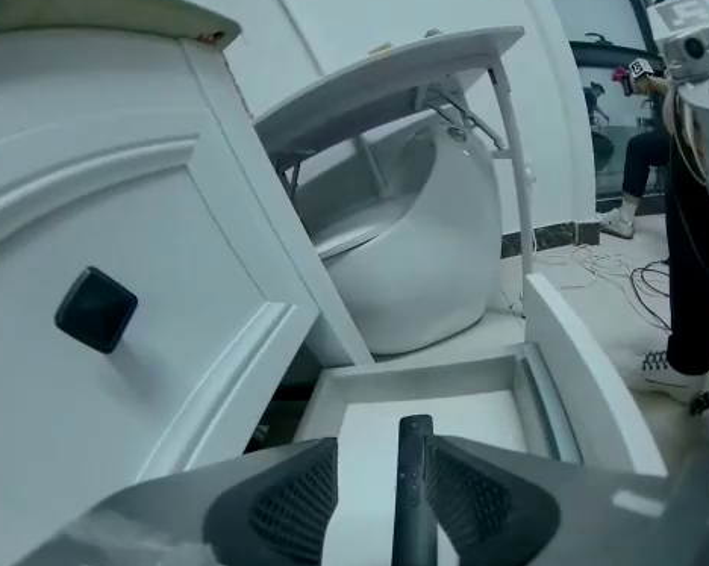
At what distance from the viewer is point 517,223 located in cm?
77.1

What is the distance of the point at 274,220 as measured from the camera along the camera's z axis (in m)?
0.208

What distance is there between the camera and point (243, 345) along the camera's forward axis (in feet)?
0.459

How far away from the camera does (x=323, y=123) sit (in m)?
0.496

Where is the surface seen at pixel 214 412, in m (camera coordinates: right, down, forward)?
(-0.079, 0.069, 0.104)

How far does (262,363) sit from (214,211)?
11.3 centimetres

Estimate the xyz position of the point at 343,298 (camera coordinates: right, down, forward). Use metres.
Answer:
(-0.029, 0.041, 0.587)

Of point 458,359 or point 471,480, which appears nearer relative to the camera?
point 471,480

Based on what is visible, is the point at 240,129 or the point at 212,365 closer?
the point at 212,365

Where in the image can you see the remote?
[414,498]

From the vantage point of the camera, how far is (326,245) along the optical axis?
0.540m

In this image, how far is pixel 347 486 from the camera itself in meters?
0.178

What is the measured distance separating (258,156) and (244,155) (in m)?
0.018

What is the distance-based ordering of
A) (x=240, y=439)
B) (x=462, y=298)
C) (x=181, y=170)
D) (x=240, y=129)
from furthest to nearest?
(x=462, y=298) → (x=240, y=129) → (x=181, y=170) → (x=240, y=439)

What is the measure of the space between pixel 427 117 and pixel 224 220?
901 millimetres

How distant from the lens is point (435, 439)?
89 millimetres

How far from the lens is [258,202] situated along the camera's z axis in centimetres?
19.4

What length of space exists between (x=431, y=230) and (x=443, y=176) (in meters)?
0.128
